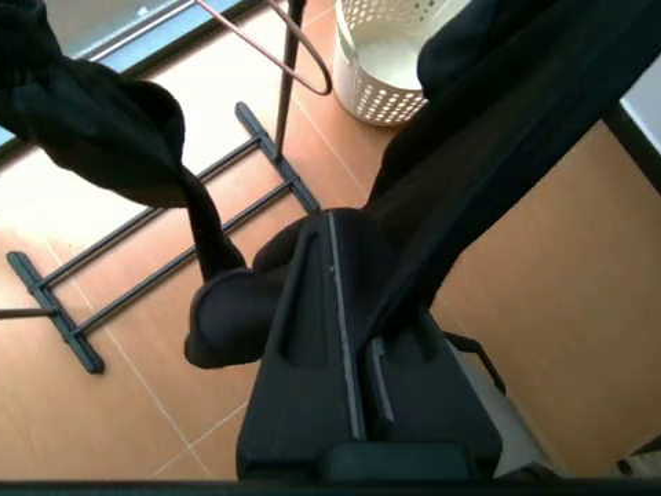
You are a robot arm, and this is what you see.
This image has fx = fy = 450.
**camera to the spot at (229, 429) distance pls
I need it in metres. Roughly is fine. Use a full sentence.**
From the lens, the spot at (229, 429) is about 1.2 metres away.

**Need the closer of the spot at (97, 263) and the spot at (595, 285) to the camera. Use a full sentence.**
Of the spot at (97, 263) and the spot at (595, 285), nearest the camera position is the spot at (97, 263).

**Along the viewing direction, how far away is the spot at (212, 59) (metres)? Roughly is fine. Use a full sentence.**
Measured from the camera, the spot at (212, 59) is 1.3 metres away.

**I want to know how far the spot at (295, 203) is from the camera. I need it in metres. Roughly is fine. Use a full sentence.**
The camera is separated from the spot at (295, 203) by 1.3 metres.

